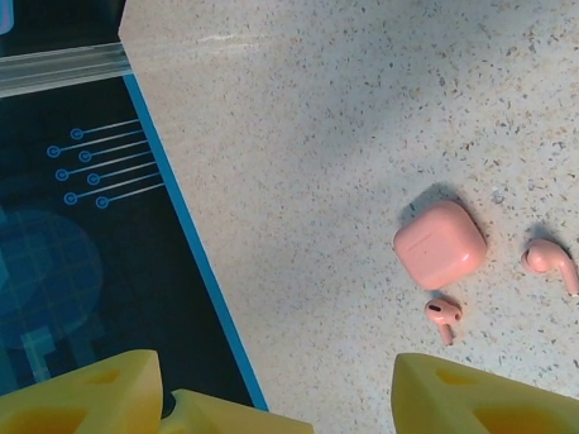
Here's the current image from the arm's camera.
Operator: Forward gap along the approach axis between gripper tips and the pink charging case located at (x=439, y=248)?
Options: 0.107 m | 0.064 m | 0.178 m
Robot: 0.178 m
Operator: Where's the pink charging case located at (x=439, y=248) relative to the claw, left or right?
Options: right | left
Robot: right
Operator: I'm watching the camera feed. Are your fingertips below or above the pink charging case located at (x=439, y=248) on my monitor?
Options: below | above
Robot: below
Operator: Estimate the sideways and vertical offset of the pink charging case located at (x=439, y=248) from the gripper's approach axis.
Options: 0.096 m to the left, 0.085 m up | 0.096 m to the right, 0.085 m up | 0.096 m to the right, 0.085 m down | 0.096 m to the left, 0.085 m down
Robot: 0.096 m to the right, 0.085 m down
